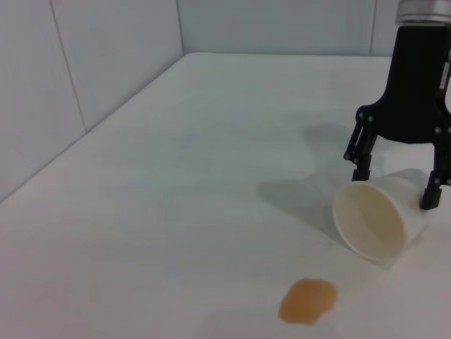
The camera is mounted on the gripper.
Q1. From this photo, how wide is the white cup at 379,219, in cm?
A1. 7.4cm

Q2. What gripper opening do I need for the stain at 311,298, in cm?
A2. 4.1cm

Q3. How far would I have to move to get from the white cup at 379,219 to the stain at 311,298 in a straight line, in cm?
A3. 9.2cm

